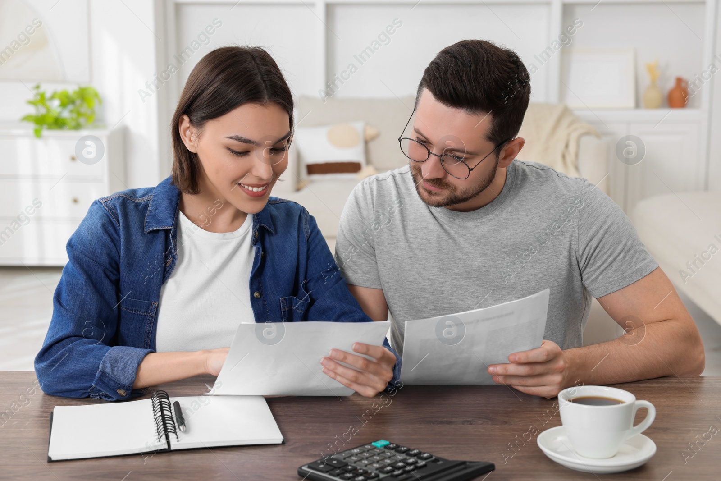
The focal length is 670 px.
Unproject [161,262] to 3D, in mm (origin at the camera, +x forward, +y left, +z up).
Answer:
(1241, 366, -40)

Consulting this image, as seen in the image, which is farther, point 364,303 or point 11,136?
point 11,136

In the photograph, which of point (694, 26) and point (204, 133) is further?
point (694, 26)

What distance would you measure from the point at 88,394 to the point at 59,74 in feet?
13.5

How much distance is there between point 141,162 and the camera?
14.5 feet

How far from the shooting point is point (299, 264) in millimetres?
1337

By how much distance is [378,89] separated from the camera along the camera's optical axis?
479cm

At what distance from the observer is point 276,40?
4715mm

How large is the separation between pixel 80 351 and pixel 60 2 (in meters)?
4.12

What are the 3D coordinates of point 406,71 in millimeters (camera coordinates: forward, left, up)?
(4750, -323, 1192)

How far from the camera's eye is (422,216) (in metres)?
1.44

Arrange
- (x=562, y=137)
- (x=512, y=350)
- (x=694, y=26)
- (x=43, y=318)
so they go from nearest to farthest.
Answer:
1. (x=512, y=350)
2. (x=43, y=318)
3. (x=562, y=137)
4. (x=694, y=26)

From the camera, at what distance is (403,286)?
1.43 m

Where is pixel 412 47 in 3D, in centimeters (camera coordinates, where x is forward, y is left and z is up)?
(471, -36, 135)

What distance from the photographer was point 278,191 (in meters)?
3.66

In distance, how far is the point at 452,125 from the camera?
132 cm

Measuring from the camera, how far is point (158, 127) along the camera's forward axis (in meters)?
4.45

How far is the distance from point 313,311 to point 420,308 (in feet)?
0.87

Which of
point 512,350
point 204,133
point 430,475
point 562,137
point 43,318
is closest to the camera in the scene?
point 430,475

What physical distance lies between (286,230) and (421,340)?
1.45 feet

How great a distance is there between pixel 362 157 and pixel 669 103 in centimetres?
224

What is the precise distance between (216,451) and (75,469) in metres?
0.16

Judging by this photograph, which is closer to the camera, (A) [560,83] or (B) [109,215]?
(B) [109,215]
